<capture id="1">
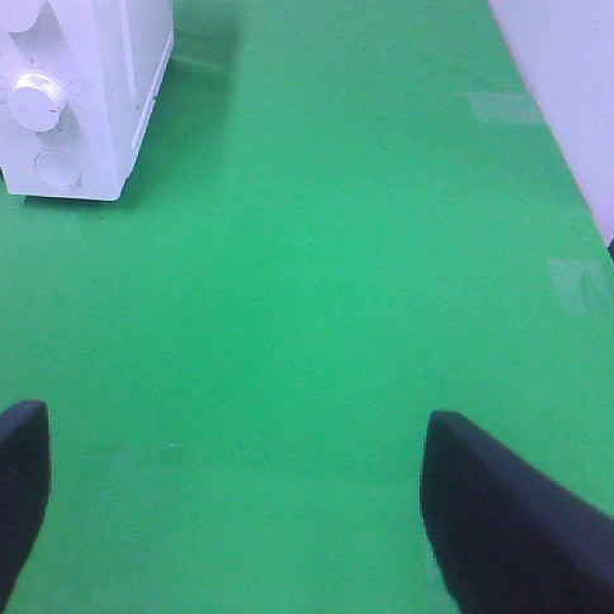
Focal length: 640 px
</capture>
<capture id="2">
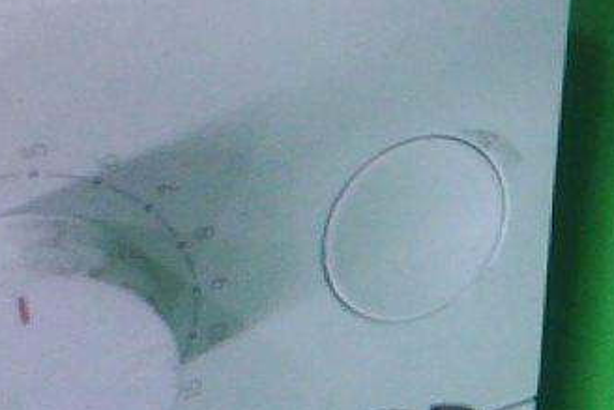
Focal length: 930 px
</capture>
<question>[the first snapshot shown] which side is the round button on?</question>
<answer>left</answer>
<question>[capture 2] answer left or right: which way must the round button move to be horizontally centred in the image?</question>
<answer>left</answer>
